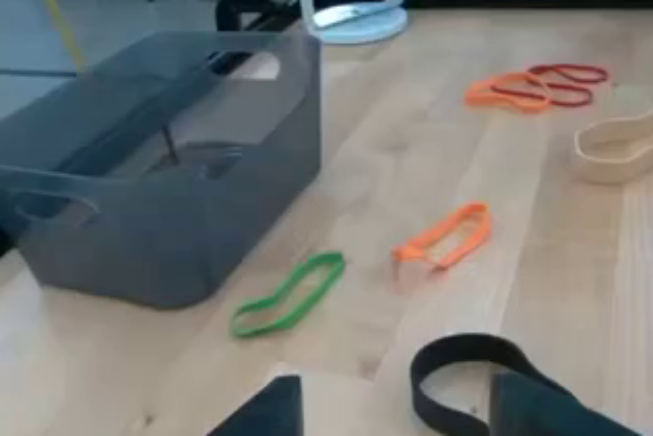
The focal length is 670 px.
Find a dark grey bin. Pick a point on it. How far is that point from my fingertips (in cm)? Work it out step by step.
Where the fingertips would meet: at (391, 394), depth ≈ 11.0 cm
Dark grey bin: at (133, 226), depth ≈ 31.6 cm
Forward = object depth − fingertip depth = 31.6 − 11.0 = 20.6 cm
Right of the fingertips ≈ -10.3 cm
Down from the fingertips ≈ -4.3 cm
Total distance = √(forward² + right² + down²) = √(20.6² + (-10.3)² + (-4.3)²) = 23.4 cm
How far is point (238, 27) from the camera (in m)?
0.71
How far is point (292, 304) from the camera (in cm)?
34.2
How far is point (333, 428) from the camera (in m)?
0.28
